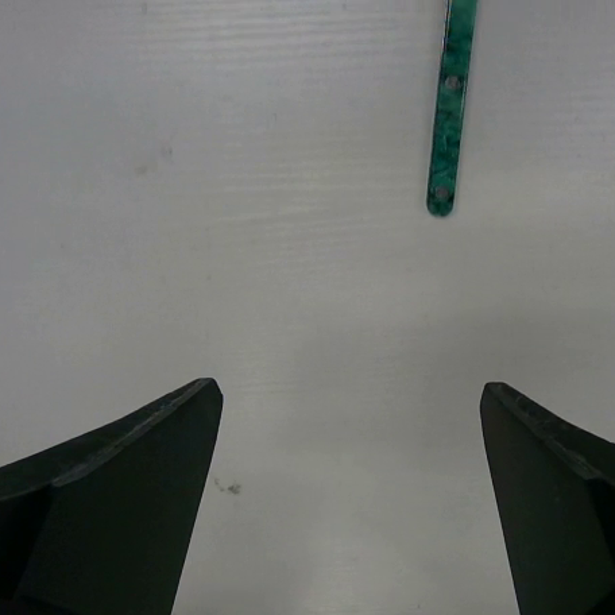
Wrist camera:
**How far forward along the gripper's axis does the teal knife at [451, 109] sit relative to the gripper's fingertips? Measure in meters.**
0.14 meters from the fingertips.

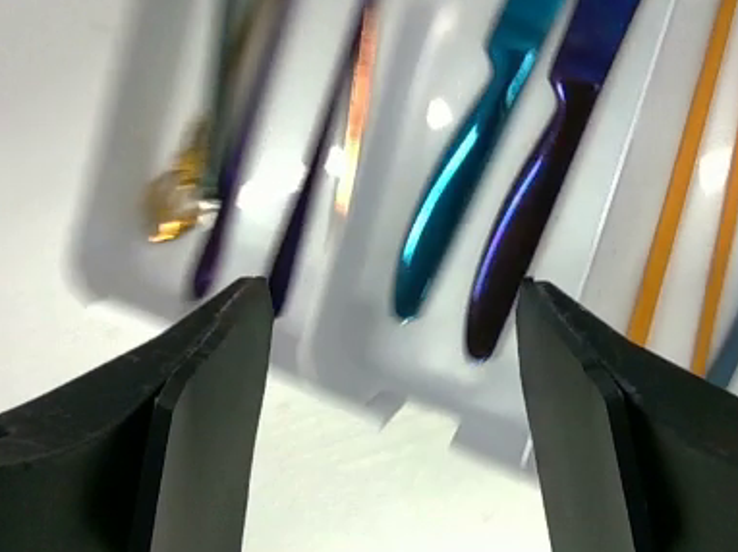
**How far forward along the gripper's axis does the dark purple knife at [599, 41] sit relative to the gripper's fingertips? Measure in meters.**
0.12 meters from the fingertips.

